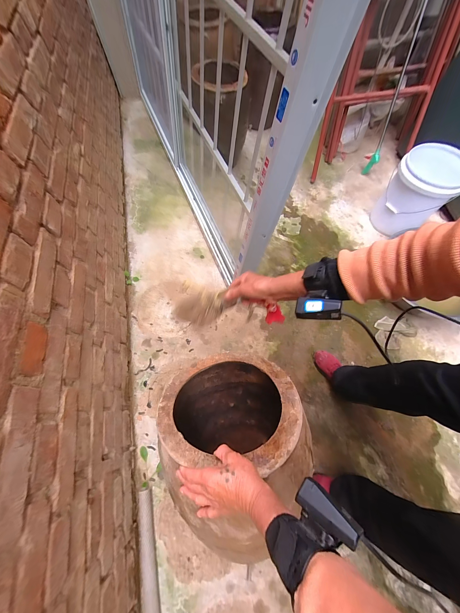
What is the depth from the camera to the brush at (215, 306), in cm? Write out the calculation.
Edges: (174, 310), (280, 308)
True size across the line of sight ≈ 24.3 cm
Size in the image = √((280 − 174)² + (310 − 308)²) = 106 px
Focal length ≈ 220 px
Depth = focal length × true size / size in the image = 220 × 24.3 / 106 = 50.4 cm
